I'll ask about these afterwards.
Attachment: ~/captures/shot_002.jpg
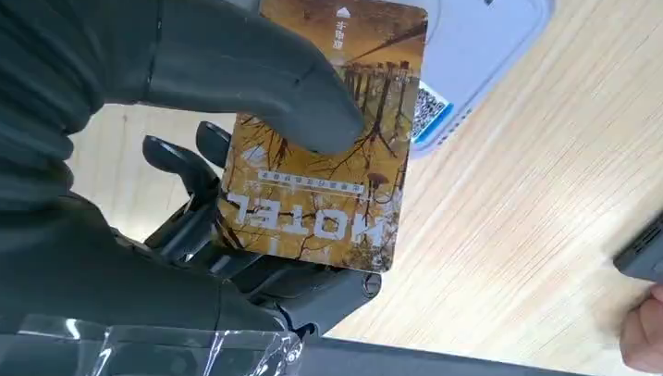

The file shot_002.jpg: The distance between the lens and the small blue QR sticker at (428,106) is 0.16 meters.
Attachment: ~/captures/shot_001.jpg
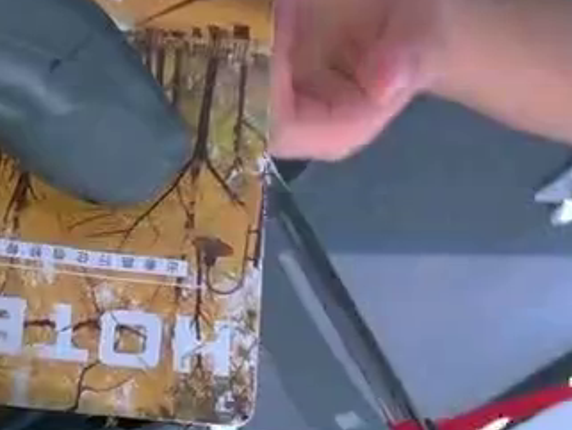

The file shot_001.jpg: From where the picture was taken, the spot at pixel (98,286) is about 0.11 meters away.
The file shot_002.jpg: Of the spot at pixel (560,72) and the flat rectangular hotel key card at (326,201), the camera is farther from the spot at pixel (560,72).
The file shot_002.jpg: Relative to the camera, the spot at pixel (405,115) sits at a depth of 0.12 meters.
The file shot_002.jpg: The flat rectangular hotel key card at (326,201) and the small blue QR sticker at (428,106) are 0.07 meters apart.
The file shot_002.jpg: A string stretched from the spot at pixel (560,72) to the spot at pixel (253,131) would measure 0.15 meters.
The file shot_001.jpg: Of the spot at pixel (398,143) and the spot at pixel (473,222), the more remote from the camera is the spot at pixel (473,222).
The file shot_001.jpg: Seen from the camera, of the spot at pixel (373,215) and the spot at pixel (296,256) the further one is the spot at pixel (373,215).
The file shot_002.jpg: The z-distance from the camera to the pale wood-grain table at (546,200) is 0.23 meters.
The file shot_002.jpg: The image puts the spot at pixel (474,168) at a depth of 0.21 meters.
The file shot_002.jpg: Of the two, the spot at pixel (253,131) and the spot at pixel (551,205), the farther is the spot at pixel (551,205).
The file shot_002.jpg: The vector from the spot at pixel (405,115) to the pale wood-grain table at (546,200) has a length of 0.16 meters.
